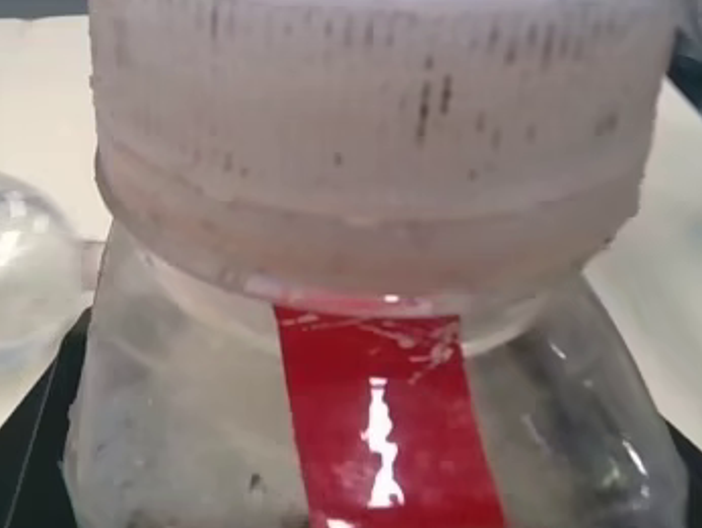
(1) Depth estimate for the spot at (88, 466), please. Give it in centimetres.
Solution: 6 cm.
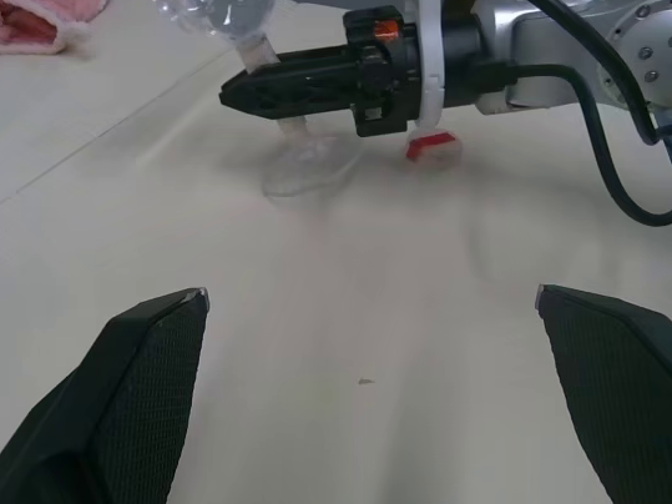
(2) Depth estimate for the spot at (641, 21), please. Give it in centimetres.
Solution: 23 cm.
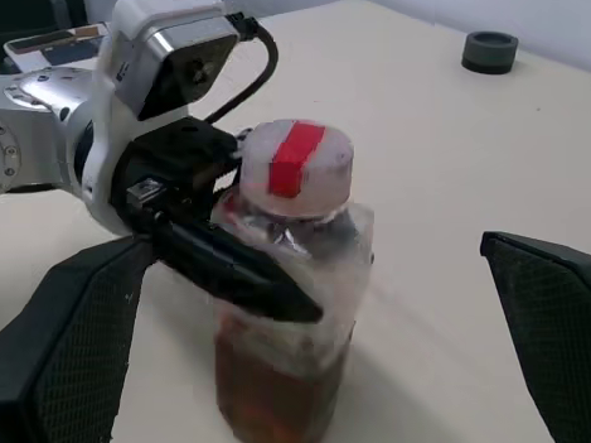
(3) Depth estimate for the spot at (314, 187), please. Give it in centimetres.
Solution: 17 cm.
